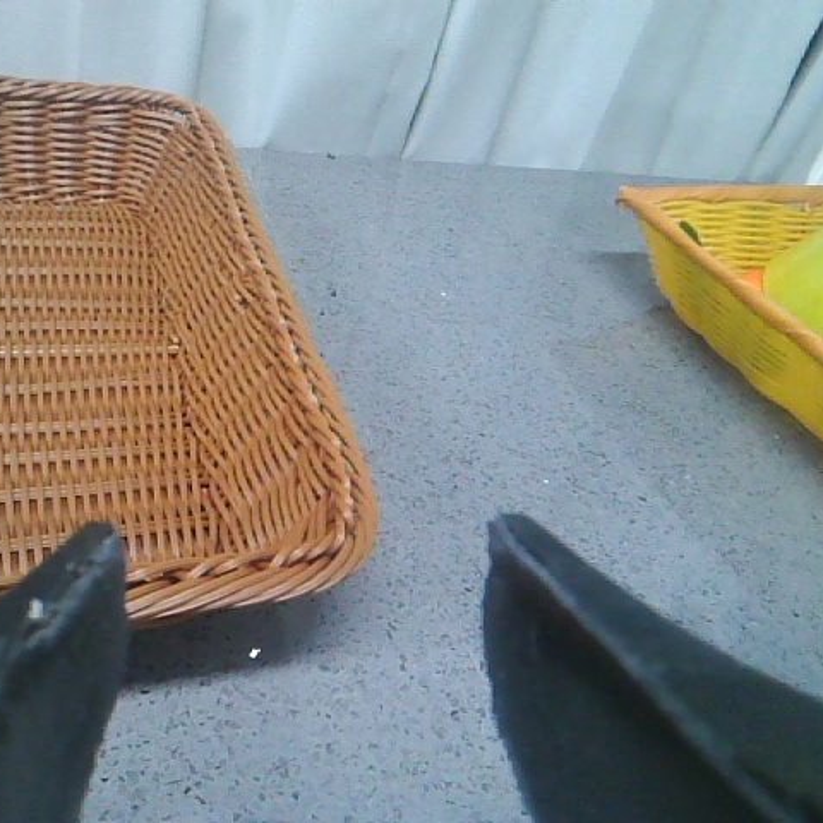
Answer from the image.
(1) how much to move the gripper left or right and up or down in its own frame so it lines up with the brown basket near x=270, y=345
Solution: 0.4 inches left; 1.2 inches down.
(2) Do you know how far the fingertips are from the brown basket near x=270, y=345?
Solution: About 8.5 inches.
